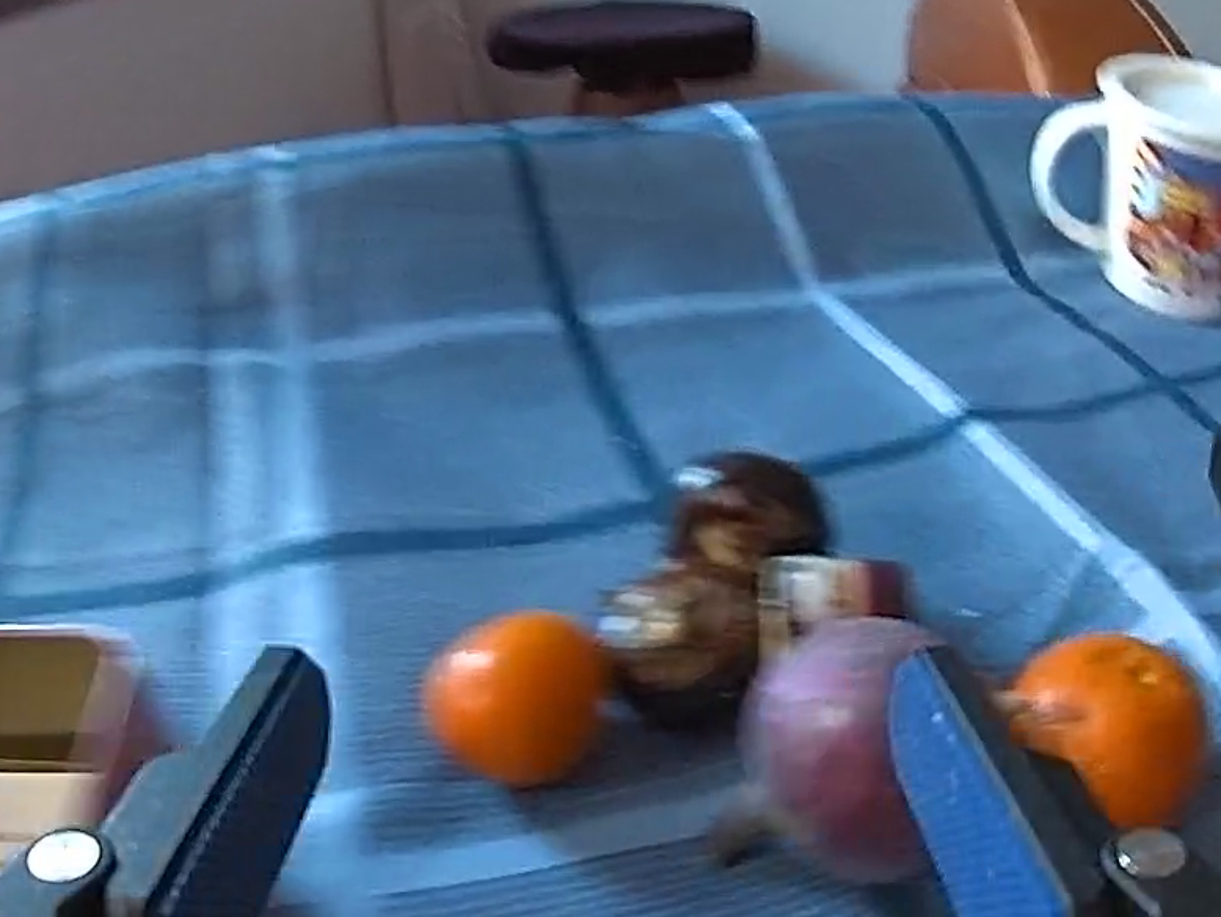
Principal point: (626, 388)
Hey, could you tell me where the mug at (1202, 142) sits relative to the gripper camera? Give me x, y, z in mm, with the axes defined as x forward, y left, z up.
(319, -239, 108)
